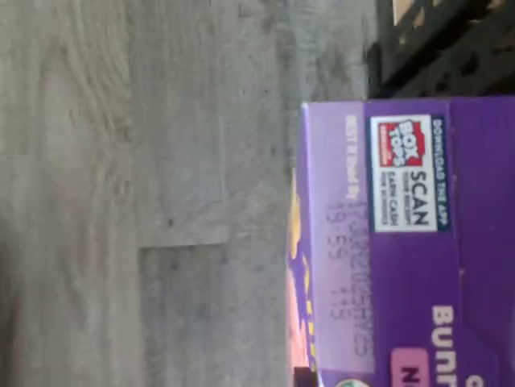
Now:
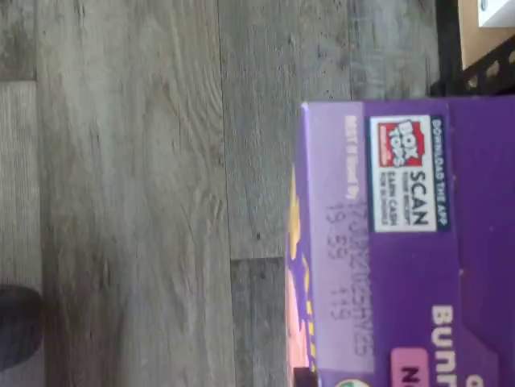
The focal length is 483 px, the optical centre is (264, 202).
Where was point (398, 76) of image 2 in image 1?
[331, 39]
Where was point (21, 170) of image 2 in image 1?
out of view
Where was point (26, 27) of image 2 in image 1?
out of view
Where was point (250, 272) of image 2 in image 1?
[161, 263]
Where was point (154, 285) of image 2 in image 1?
[49, 278]
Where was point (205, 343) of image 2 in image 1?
[109, 343]
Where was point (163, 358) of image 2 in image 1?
[60, 360]
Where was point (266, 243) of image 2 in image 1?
[180, 230]
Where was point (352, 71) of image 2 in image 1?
[279, 33]
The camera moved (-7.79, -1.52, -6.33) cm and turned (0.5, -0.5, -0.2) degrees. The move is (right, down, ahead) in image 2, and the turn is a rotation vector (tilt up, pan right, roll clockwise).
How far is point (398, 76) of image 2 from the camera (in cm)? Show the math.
Same point in image 1: (331, 39)
Lens distortion: small
With the camera's turn undone = (331, 39) rotated by (-0.5, 0.5, 0.2) degrees = (336, 44)
Parallax in x = 336 - 398 = -62 px
Pixels from centre = 336 - 264 = 72 px
Depth = (focal length * move right - pixels from centre * move ahead) / parallax = (483 * (-7.79) - 72 * (-6.33)) / (-62) = (-3762.57 - (-455.76)) / (-62) = -3306.81 / (-62) = 53.3 cm
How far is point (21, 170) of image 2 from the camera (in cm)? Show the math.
Same point in image 1: out of view, so can't triangulate
Depth by eye ~ 51.2 cm
